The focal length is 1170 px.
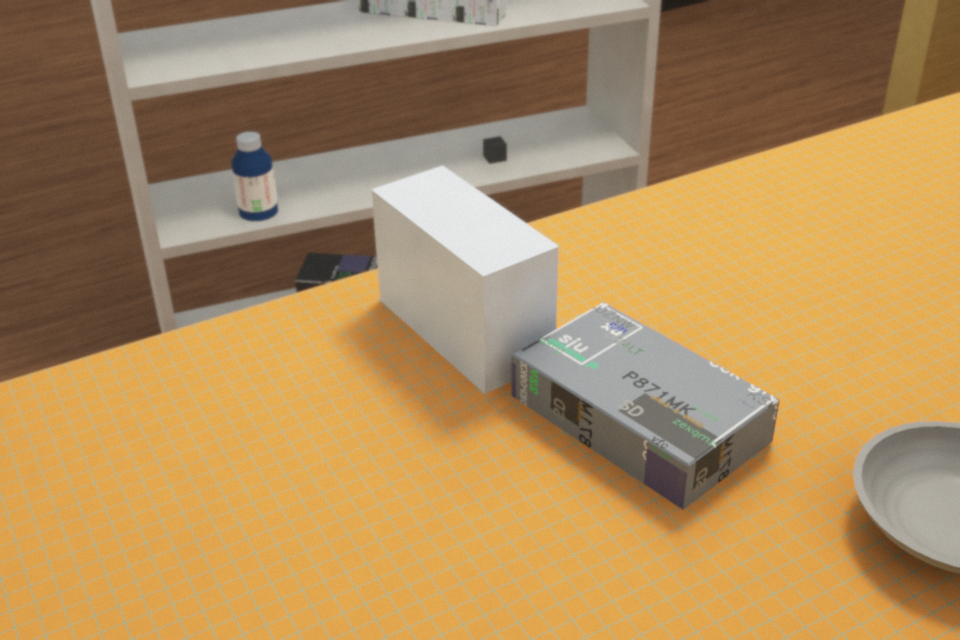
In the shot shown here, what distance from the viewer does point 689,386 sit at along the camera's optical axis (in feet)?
1.54

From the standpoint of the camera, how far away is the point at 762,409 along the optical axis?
18.03 inches

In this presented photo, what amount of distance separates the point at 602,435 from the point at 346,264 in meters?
1.32

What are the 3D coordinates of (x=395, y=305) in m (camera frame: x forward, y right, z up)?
(0.552, -0.040, 0.007)

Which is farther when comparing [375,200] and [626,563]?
[375,200]

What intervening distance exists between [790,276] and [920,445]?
0.14m

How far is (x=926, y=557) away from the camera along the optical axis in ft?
1.32

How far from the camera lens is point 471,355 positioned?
0.50m

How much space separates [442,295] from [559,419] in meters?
0.07

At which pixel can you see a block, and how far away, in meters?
[464,273], 0.483 meters

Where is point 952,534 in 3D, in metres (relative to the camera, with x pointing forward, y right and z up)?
(0.429, 0.174, -0.079)

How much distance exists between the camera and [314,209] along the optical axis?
1.58 meters

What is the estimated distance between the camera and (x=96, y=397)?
507 mm

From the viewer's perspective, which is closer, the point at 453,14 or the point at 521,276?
the point at 521,276

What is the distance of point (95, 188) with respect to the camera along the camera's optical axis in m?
2.13

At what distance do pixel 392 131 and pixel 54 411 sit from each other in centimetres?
184.9

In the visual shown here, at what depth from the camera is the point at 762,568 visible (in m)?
0.42

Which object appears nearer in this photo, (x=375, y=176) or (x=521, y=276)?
(x=521, y=276)
